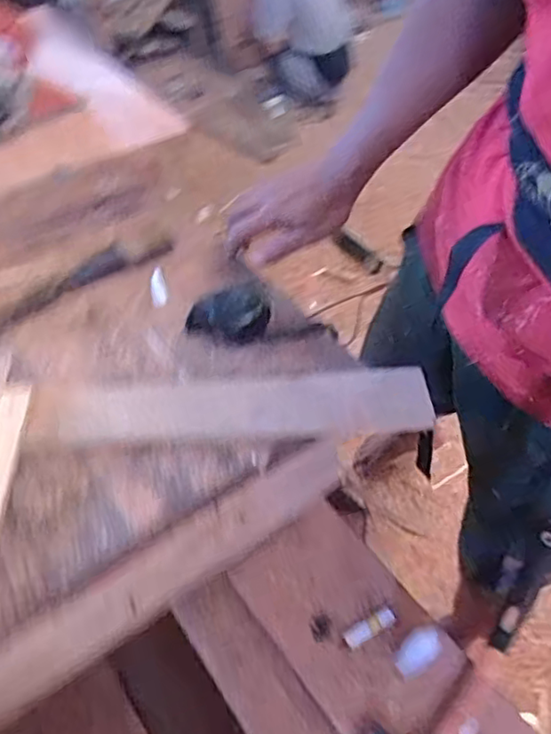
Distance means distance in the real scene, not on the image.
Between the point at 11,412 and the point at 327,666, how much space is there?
0.347 m

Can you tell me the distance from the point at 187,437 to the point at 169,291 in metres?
0.175

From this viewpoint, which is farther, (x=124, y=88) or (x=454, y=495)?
(x=454, y=495)

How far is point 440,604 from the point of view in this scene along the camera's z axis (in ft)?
4.438

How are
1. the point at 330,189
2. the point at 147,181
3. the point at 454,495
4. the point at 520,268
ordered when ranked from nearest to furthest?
the point at 520,268
the point at 330,189
the point at 147,181
the point at 454,495

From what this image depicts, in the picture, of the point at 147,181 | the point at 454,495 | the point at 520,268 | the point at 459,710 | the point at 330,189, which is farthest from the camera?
the point at 454,495

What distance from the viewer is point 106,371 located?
1.855 feet

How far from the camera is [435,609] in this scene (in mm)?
1343

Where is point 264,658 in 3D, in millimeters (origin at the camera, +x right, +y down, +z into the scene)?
(-11, 277, 621)

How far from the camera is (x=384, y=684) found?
0.544 metres

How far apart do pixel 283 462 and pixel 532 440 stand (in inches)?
9.96

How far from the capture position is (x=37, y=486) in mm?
486

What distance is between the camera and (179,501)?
0.490 meters

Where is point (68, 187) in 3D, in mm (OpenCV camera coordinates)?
(-228, -199, 661)

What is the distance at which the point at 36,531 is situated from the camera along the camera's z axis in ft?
1.535

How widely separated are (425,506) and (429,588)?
0.594ft

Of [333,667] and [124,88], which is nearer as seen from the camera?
[333,667]

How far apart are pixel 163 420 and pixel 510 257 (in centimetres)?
30.6

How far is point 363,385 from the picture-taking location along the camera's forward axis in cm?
53.9

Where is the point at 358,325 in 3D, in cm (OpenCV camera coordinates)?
(26.9, -14.0, 199.9)

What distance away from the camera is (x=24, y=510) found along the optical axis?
475mm

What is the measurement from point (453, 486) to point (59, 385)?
115.6 centimetres

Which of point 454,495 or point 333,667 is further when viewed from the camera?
point 454,495
